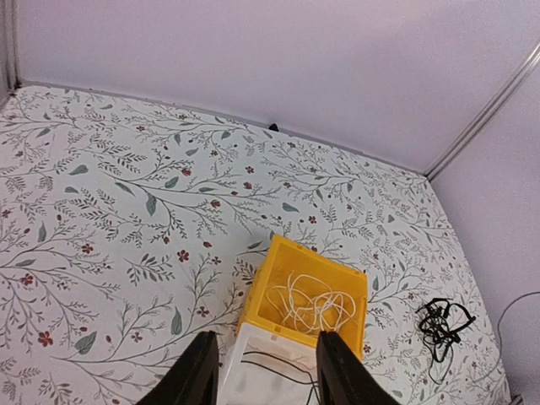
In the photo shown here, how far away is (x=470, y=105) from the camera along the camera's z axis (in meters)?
0.65

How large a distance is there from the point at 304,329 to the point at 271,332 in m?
0.11

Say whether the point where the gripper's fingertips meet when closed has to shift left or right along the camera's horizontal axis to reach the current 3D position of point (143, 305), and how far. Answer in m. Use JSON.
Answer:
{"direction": "left", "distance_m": 0.147}

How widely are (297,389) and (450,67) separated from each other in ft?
2.40

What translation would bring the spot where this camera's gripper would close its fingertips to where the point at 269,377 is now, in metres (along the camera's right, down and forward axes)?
(0.002, 0.163, 0.207)

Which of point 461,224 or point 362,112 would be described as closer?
point 362,112

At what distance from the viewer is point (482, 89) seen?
0.60 m

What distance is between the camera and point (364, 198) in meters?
0.60

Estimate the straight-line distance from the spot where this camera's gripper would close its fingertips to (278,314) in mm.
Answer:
277

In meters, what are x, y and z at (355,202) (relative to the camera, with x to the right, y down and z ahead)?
(0.184, 0.007, 0.582)

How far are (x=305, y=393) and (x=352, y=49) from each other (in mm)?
602

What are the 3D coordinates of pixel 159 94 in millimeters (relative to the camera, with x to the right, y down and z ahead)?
(-224, -216, 546)

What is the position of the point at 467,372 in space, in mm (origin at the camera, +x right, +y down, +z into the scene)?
(403, 350, 407)

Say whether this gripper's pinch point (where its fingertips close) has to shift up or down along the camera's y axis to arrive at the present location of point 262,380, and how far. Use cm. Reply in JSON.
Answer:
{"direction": "down", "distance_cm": 16.4}

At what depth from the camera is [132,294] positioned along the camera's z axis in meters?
0.30

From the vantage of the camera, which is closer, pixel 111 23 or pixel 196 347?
pixel 196 347

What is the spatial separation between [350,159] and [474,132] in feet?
1.42

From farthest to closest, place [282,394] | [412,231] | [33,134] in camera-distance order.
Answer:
[412,231] > [33,134] > [282,394]

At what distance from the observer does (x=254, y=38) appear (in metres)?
0.48

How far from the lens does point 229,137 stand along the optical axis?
0.55 meters

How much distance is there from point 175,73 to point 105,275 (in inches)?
15.93

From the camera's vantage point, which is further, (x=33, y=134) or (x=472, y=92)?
(x=472, y=92)

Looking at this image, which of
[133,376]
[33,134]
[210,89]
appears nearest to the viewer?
[133,376]

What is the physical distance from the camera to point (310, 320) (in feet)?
1.20

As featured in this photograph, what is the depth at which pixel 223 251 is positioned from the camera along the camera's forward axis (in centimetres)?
39.3

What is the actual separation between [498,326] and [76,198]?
96.4 centimetres

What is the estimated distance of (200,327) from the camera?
1.028 ft
